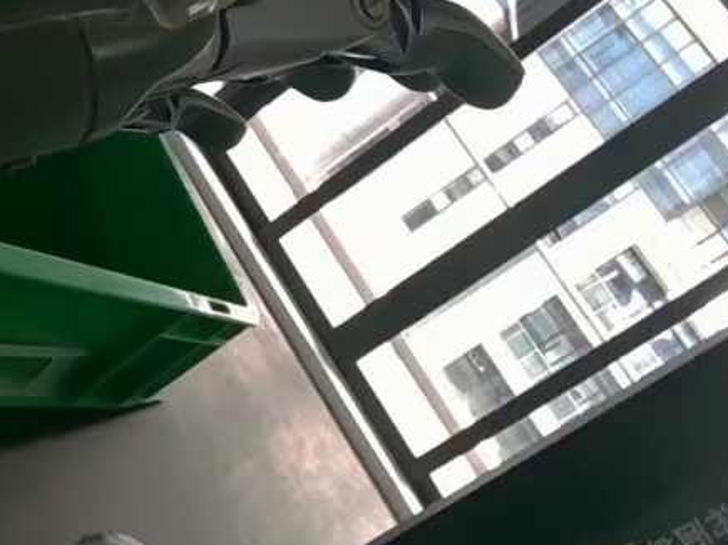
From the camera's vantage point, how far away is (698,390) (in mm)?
375

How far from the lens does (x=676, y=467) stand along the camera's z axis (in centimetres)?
37.4

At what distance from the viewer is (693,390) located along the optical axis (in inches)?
14.79

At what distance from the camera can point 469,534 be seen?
0.40m

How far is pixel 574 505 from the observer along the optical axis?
38.7 centimetres

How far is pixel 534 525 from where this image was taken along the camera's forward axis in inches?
15.45
